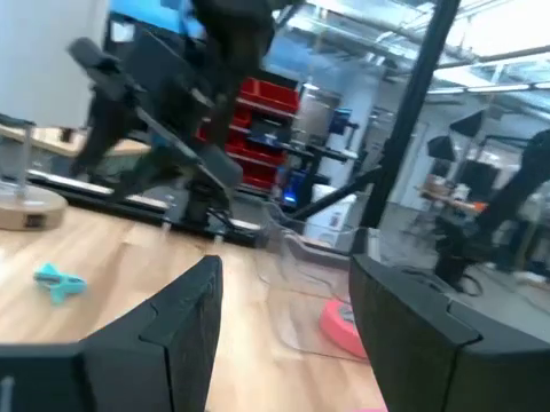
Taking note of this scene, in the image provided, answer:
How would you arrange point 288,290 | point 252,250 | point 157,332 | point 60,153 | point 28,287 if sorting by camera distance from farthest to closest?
point 60,153 → point 252,250 → point 288,290 → point 28,287 → point 157,332

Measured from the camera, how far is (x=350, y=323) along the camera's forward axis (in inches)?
20.47

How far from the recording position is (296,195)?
14.367ft

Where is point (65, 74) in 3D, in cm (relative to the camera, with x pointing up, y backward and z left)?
(18.7, -51.2, 29.9)

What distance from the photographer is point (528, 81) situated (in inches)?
199.58

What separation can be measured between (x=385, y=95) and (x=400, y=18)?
99.3 cm

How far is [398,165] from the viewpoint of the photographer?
793mm

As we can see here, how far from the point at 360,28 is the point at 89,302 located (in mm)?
5657

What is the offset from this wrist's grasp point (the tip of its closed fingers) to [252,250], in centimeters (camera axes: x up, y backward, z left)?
(-7.2, -66.3, 5.2)

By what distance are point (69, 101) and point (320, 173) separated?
399.0 cm

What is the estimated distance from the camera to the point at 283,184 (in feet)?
14.89

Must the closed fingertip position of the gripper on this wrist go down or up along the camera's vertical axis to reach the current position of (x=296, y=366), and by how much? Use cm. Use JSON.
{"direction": "down", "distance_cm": 16.9}

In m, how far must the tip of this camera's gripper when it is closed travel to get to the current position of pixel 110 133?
0.26

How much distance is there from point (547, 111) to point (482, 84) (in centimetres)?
85.0

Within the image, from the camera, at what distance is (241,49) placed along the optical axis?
0.31m

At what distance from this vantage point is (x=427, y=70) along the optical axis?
728 millimetres

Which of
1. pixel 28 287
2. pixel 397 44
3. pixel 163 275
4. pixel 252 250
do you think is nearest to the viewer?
pixel 28 287

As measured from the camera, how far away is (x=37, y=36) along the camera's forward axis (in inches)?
18.88

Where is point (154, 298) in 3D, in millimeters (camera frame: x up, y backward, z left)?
(-19, -74, 25)

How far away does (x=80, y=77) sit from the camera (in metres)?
0.53

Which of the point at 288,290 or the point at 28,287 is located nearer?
the point at 28,287

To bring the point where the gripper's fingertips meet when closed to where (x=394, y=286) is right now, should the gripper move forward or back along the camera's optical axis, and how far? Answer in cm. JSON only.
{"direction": "back", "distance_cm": 2.6}

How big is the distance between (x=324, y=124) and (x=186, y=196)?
13.857ft

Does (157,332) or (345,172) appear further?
(345,172)

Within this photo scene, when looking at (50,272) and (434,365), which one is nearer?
(434,365)

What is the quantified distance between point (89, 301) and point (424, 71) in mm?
698

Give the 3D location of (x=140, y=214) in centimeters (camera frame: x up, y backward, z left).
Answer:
(-1.8, -74.4, 27.6)
